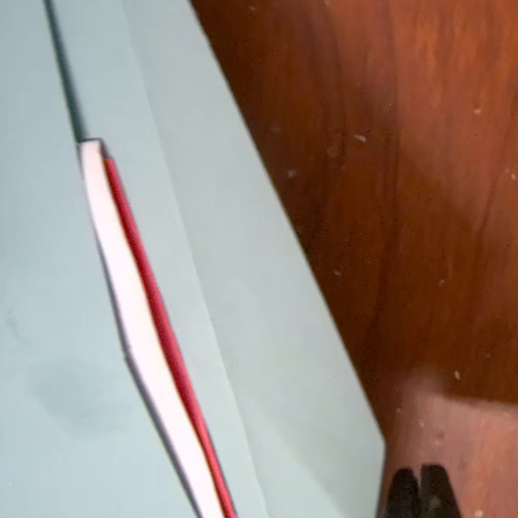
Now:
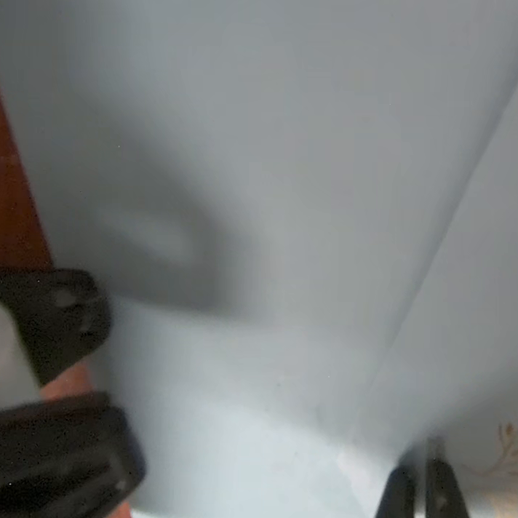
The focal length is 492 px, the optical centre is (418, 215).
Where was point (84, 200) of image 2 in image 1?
out of view
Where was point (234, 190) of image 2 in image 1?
out of view
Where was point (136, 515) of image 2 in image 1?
out of view
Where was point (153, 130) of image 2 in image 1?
out of view
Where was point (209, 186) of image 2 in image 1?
out of view
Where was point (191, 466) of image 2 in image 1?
out of view
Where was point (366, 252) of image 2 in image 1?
out of view
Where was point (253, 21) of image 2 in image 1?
out of view
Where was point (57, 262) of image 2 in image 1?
out of view
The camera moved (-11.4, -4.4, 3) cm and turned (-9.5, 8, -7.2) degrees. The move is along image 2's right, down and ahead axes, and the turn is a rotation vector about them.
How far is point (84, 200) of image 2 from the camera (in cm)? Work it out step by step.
Same point in image 1: out of view, so can't triangulate
Depth: about 8.2 cm
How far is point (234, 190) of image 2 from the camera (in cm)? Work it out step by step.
Same point in image 1: out of view, so can't triangulate
Depth: about 7.7 cm
